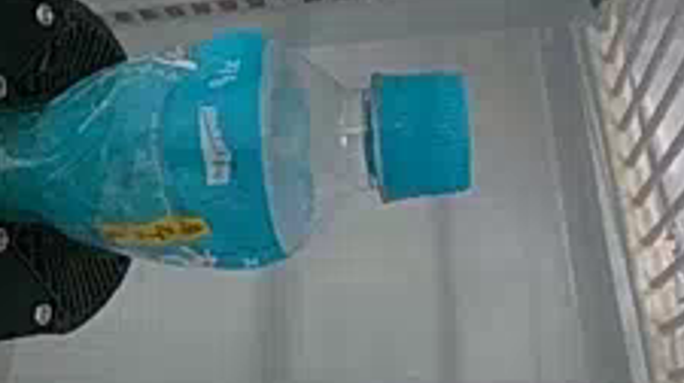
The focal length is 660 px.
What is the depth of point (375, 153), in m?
0.121
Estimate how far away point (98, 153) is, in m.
0.122
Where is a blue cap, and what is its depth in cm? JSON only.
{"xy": [418, 101], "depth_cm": 12.0}
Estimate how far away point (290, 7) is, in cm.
32.9
